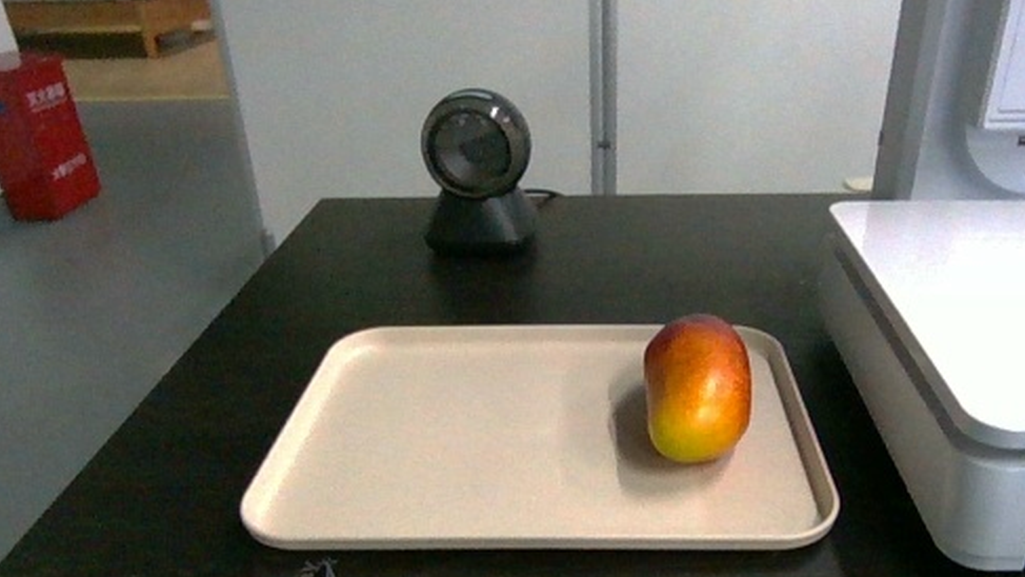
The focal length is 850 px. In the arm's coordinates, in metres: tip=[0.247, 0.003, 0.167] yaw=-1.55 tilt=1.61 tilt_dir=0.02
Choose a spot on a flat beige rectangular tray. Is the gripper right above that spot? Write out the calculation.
Flat beige rectangular tray: pixel (455, 460)
Spot straight below the gripper: below the picture
Gap right in the picture ≈ -0.087 m
Gap up in the picture ≈ 0.322 m
Picture right, in the arm's axes = (cos(yaw), sin(yaw)) = (cos(-1.55), sin(-1.55)) = (0.021, -1.000)
Picture up, in the arm's axes = (-sin(yaw), cos(yaw)) = (1.000, 0.021)
Move = gap right × picture right + gap up × picture up = -0.087 × (0.021, -1.000) + 0.322 × (1.000, 0.021) = (0.320, 0.094) m
New position = tip + move = (0.247, 0.003) + (0.320, 0.094) = (0.567, 0.097) m
Distance to move = √(0.320² + 0.094²) = 0.334 m
Lined up (within 0.02 m)? 0.334 ≥ 0.02, so no
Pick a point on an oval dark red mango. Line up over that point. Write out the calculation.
Oval dark red mango: pixel (699, 388)
Spot straight below the gripper: below the picture
Gap right in the picture ≈ 0.047 m
Gap up in the picture ≈ 0.314 m
Picture right, in the arm's axes = (cos(yaw), sin(yaw)) = (cos(-1.55), sin(-1.55)) = (0.021, -1.000)
Picture up, in the arm's axes = (-sin(yaw), cos(yaw)) = (1.000, 0.021)
Move = gap right × picture right + gap up × picture up = 0.047 × (0.021, -1.000) + 0.314 × (1.000, 0.021) = (0.315, -0.040) m
New position = tip + move = (0.247, 0.003) + (0.315, -0.040) = (0.562, -0.037) m
Distance to move = √(0.315² + (-0.040)²) = 0.318 m
Already lined up (within 0.02 m)? 0.318 ≥ 0.02, so no
